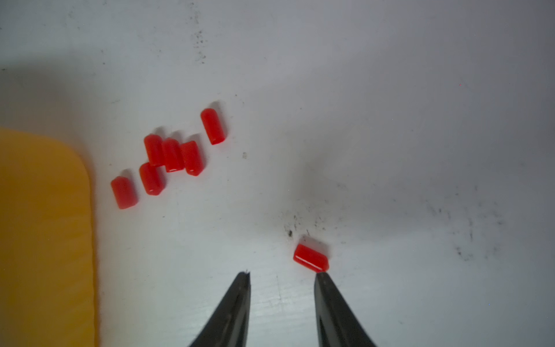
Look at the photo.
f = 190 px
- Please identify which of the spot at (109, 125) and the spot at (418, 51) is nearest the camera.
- The spot at (418, 51).
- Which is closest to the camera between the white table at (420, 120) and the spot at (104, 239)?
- The white table at (420, 120).
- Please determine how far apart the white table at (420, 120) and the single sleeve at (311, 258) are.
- 11.6 cm.
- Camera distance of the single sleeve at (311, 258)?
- 13.4 cm.
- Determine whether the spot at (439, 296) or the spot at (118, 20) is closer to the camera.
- The spot at (439, 296).
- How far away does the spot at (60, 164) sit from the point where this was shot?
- 13.9 cm.
